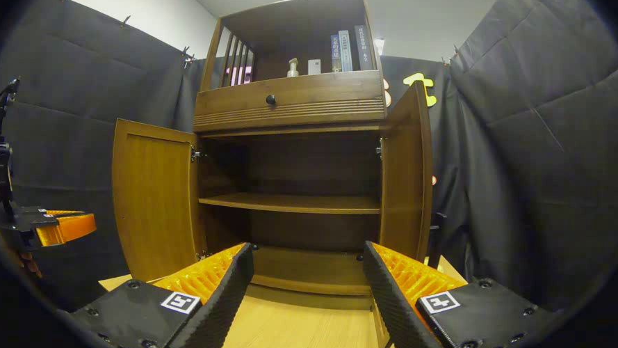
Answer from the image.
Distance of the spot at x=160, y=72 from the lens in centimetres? Approximately 104.2 centimeters.
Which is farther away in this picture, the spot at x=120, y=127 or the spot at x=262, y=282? The spot at x=262, y=282, by depth.
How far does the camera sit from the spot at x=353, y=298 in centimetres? It's 64.6 centimeters away.
